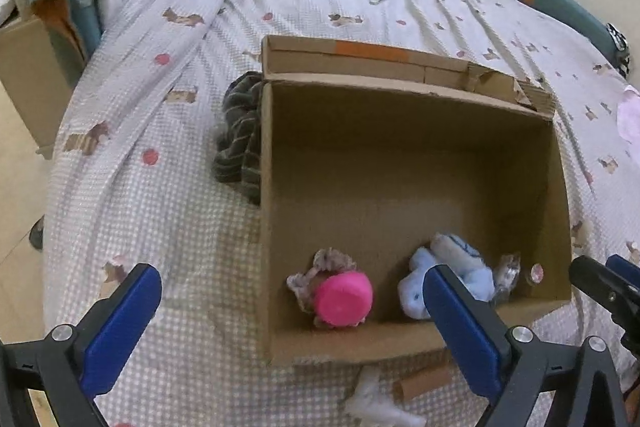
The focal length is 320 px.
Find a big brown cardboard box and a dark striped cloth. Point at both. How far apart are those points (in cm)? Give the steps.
Big brown cardboard box: at (403, 153), depth ≈ 31.7 cm
Dark striped cloth: at (240, 137), depth ≈ 31.6 cm
Difference in the image plane ≈ 17.1 cm
Depth difference = 31.7 - 31.6 = 0.1 cm
Total distance = √(difference in the image plane² + depth difference²) = √(17.1² + 0.1²) = 17.1 cm
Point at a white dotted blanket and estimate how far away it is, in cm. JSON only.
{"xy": [173, 214], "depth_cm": 30.7}
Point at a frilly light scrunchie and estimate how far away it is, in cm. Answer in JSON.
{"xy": [321, 270], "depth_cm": 27.2}
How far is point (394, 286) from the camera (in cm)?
27.1
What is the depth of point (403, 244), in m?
0.287
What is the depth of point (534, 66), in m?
0.583
